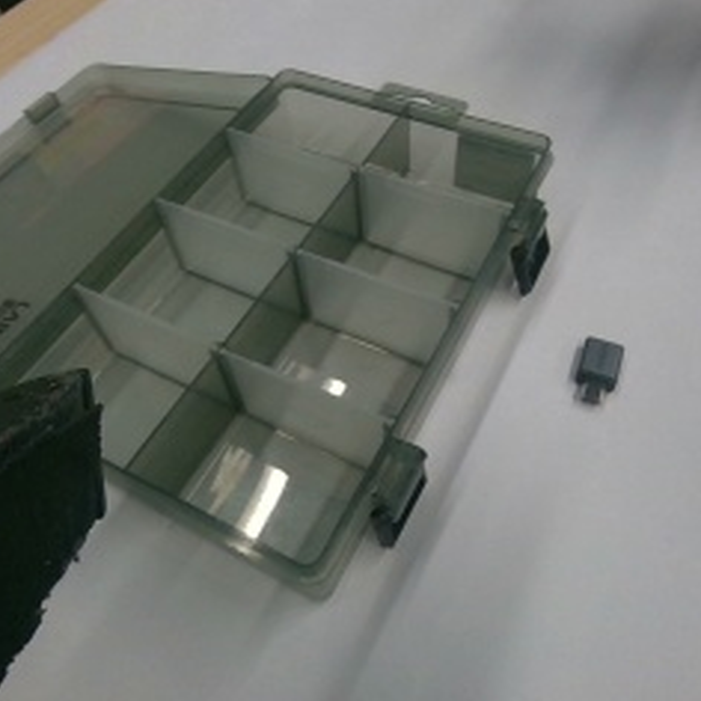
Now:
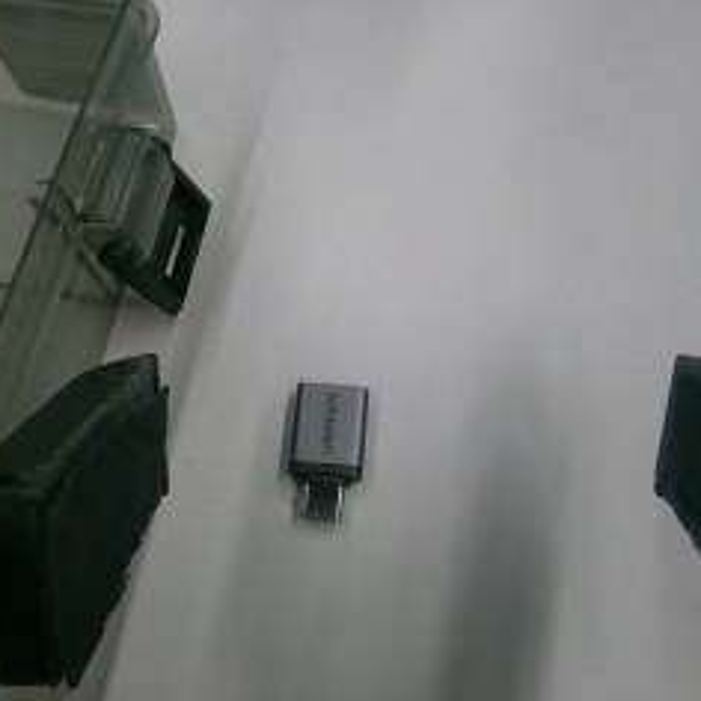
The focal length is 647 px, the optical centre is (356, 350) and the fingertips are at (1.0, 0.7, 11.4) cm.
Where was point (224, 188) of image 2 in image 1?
[555, 245]
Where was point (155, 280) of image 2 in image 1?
[527, 272]
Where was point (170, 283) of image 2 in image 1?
[529, 278]
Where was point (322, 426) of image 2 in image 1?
[599, 355]
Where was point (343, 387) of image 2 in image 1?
[611, 343]
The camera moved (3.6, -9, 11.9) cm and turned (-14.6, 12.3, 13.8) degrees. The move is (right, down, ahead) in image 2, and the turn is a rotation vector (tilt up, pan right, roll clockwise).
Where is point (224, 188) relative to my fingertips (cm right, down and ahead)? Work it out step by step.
Same point in image 1: (555, 245)
Lens distortion: small
Without the rotation = (555, 245) rotated by (14.6, -12.3, -13.8) degrees = (369, 42)
Disparity in y = 42 - 188 = -146 px
Pixels from centre = 42 - 350 = -308 px
Depth = (focal length × move down - pixels from centre × move ahead) / disparity = (647 × (-9) - (-308) × 11.9) / (-146) = (-5823 - (-3665.2)) / (-146) = -2157.8 / (-146) = 14.8 cm
Right of the camera = (x - centre x) × depth / focal length = (224 - 356) × 14.8 / 647 = -3.0 cm
Down from the camera = (y - centre y) × depth / focal length = (188 - 350) × 14.8 / 647 = -3.7 cm
From the fingertips = (right, down, depth) - fingertips = (-3.0, -3.7, 14.8) - (1.0, 0.7, 11.4) = (-4.0, -4.4, 3.4) cm
Between the fingers? no
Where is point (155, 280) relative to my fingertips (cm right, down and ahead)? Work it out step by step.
Same point in image 1: (527, 272)
Lens distortion: small
Without the rotation = (527, 272) rotated by (14.6, -12.3, -13.8) degrees = (347, 77)
Disparity in y = 77 - 280 = -203 px
Pixels from centre = 77 - 350 = -273 px
Depth = (focal length × move down - pixels from centre × move ahead) / disparity = (647 × (-9) - (-273) × 11.9) / (-203) = (-5823 - (-3248.7)) / (-203) = -2574.3 / (-203) = 12.7 cm
Right of the camera = (x - centre x) × depth / focal length = (155 - 356) × 12.7 / 647 = -3.9 cm
Down from the camera = (y - centre y) × depth / focal length = (280 - 350) × 12.7 / 647 = -1.4 cm
From the fingertips = (right, down, depth) - fingertips = (-3.9, -1.4, 12.7) - (1.0, 0.7, 11.4) = (-4.9, -2.1, 1.3) cm
Between the fingers? no
